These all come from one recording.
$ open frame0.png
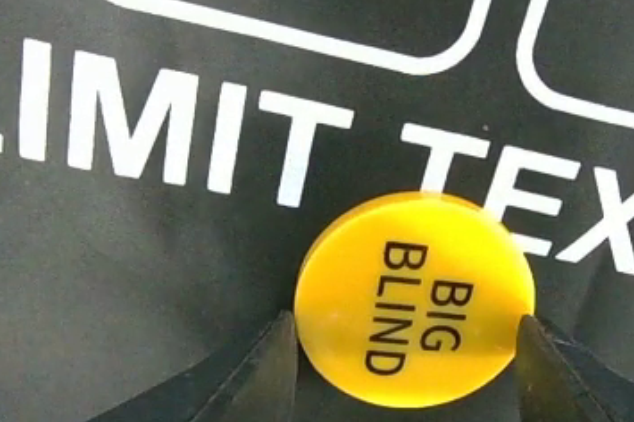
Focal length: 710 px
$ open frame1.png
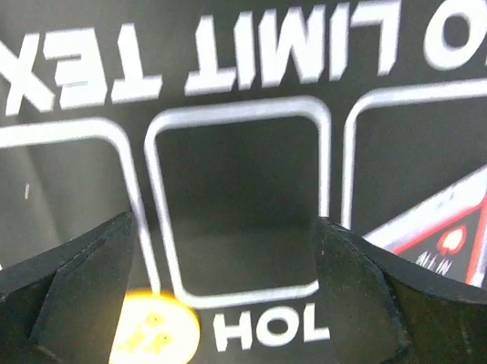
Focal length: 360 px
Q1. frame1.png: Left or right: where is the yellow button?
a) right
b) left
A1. b

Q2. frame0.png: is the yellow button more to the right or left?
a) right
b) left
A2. a

